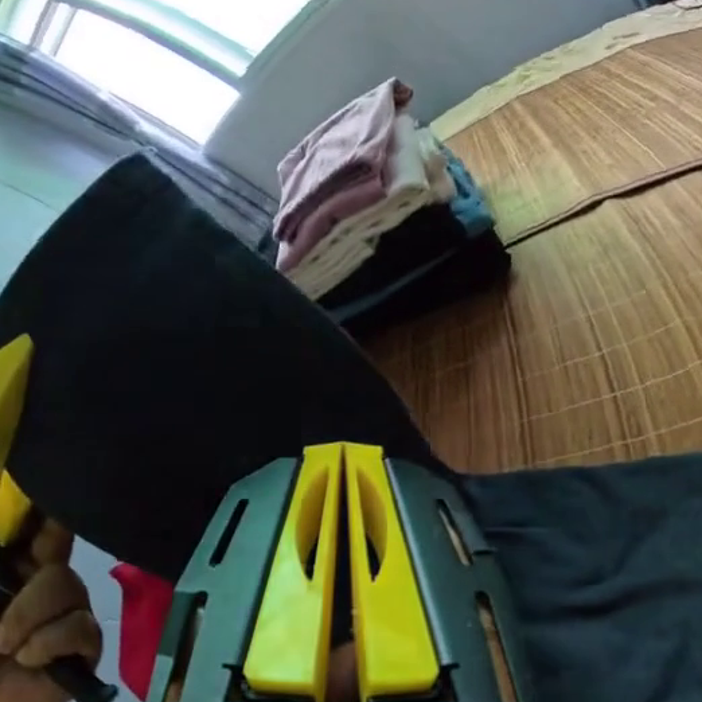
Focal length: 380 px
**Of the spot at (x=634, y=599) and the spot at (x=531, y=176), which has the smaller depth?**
The spot at (x=634, y=599).

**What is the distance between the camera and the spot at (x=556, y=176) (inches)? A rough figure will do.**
Around 24 inches.

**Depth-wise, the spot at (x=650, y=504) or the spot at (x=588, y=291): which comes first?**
The spot at (x=650, y=504).

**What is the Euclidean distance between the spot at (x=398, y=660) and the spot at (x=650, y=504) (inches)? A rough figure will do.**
Around 12 inches.

